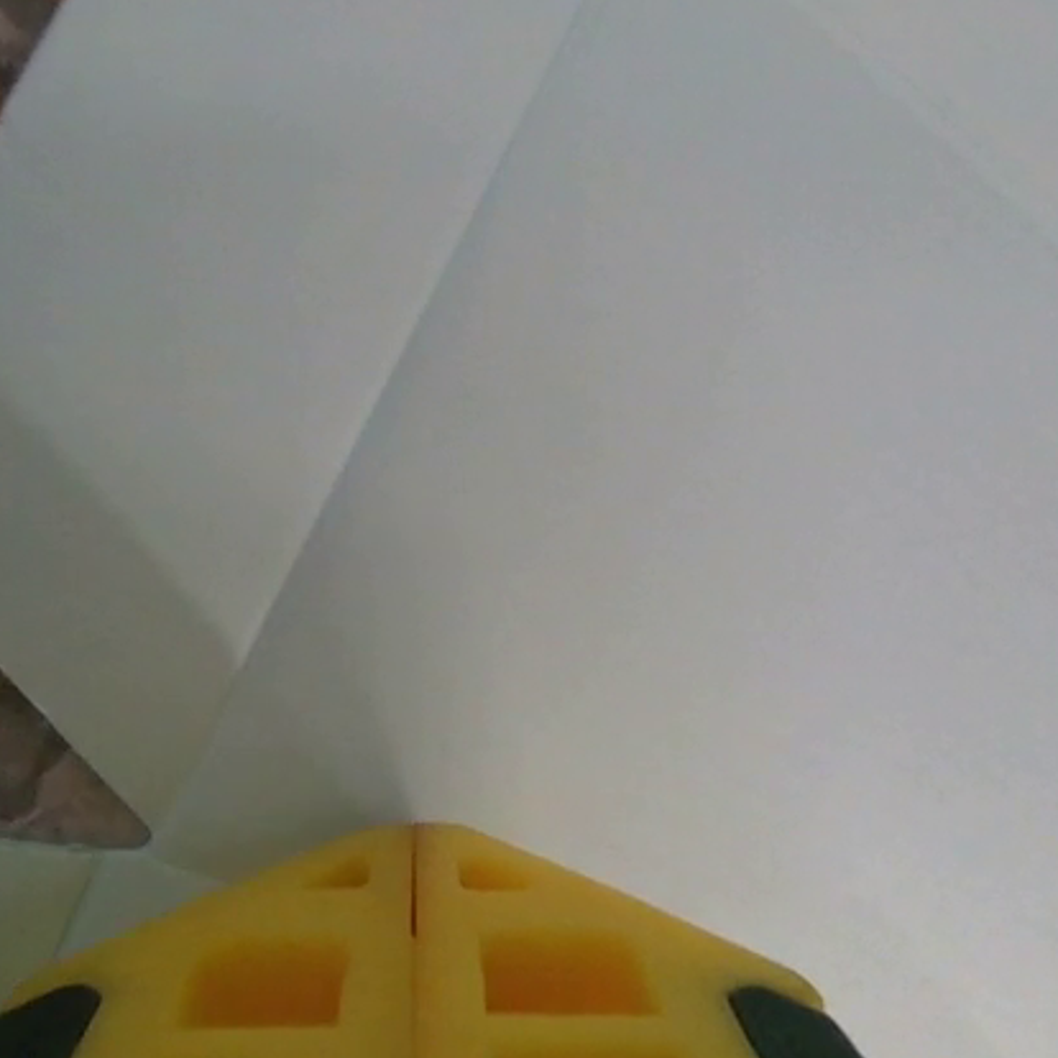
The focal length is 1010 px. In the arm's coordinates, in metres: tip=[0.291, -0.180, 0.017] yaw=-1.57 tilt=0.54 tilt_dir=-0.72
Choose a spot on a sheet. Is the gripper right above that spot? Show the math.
Sheet: at (714, 410)
Spot straight below the gripper: (396, 875)
Offset right in the picture: about 0.034 m
Offset up in the picture: about 0.045 m
Picture right, in the arm's axes = (cos(yaw), sin(yaw)) = (cos(-1.57), sin(-1.57)) = (0.001, -1.000)
Picture up, in the arm's axes = (-sin(yaw), cos(yaw)) = (1.000, 0.001)
Move = offset right * picture right + offset up * picture up = 0.034 * (0.001, -1.000) + 0.045 * (1.000, 0.001) = (0.045, -0.034) m
New position = tip + move = (0.291, -0.180) + (0.045, -0.034) = (0.336, -0.214) m
Length of the move = sqrt(0.045^2 + (-0.034)^2) = 0.056 m
Lined up (within 0.02 m)? 0.056 >= 0.02, so no
